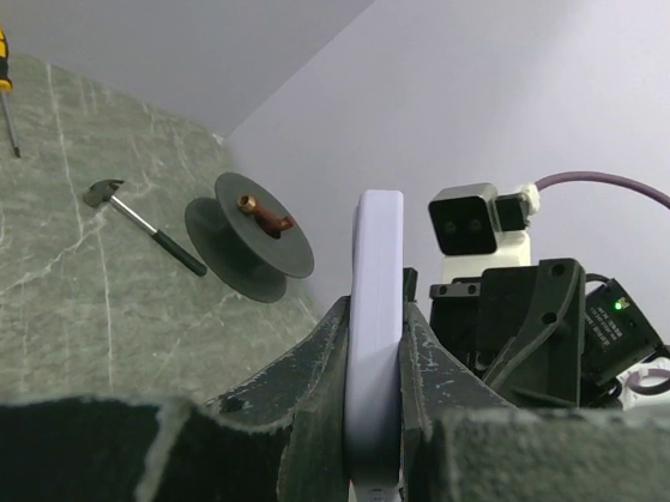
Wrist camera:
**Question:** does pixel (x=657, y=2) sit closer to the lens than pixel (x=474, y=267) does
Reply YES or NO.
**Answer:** NO

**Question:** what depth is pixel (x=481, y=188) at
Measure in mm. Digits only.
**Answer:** 321

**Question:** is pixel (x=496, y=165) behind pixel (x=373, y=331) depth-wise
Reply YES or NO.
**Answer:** YES

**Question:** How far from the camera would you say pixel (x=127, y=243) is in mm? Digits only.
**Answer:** 638

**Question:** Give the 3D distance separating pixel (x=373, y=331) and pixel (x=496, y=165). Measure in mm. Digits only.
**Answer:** 794

